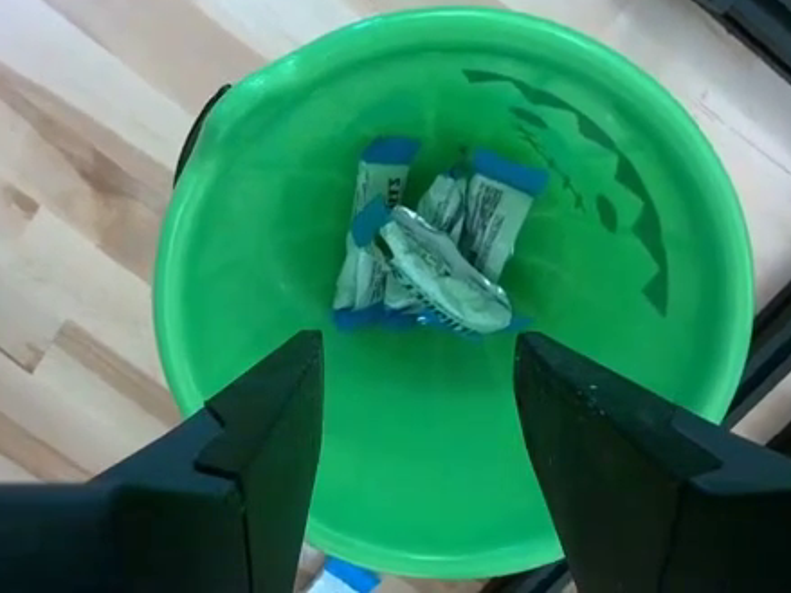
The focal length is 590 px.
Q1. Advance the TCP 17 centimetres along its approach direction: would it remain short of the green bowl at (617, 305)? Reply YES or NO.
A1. NO

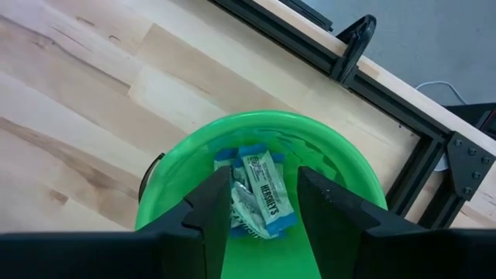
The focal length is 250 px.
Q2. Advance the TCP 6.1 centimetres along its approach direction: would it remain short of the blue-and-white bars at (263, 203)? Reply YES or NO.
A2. YES

